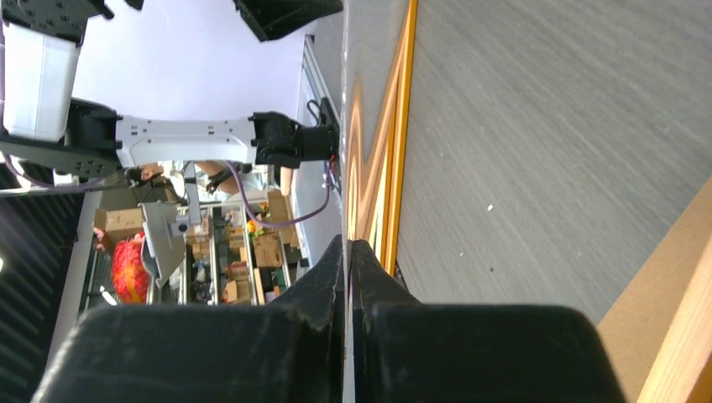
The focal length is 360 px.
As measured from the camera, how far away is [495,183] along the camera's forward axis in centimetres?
28.0

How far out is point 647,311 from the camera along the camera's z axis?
18.0 cm

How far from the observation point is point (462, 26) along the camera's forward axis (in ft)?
0.986

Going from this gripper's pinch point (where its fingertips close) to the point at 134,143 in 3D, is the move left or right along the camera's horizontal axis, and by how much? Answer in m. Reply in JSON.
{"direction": "left", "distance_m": 0.316}

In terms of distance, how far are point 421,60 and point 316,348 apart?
0.368 metres

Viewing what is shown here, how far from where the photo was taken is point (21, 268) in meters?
3.302

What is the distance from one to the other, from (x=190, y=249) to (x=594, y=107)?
441.8 centimetres

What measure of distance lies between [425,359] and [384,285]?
62mm

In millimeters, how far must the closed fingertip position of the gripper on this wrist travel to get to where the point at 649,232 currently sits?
151

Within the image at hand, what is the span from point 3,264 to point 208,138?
3.870 meters

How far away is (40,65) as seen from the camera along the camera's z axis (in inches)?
14.40

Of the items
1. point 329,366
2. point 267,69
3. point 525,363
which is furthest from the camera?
point 267,69

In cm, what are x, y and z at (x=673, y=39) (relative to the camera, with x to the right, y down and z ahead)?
(14.2, -7.4, 16.2)

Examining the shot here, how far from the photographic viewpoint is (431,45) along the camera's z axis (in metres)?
0.348

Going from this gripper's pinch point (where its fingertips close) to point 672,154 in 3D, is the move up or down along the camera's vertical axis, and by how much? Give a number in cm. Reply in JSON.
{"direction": "up", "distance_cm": 3.9}

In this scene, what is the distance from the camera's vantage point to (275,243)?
168.64 inches

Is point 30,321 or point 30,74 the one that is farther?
point 30,321

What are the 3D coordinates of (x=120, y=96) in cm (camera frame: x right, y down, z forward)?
(-53.2, -23.9, 80.5)

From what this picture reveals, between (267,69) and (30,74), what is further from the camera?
(267,69)

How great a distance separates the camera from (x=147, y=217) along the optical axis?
81.9 cm

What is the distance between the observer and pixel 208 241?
13.624 feet

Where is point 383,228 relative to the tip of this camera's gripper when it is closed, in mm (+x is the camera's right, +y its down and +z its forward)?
(35, 16, 307)

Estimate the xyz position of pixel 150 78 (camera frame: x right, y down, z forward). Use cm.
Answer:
(-45.7, -27.4, 79.3)

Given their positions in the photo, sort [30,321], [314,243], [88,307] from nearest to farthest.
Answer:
1. [314,243]
2. [30,321]
3. [88,307]

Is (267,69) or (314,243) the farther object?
(314,243)

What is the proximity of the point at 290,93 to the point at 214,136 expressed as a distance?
0.411 metres

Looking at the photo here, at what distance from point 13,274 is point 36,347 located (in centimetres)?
73.3
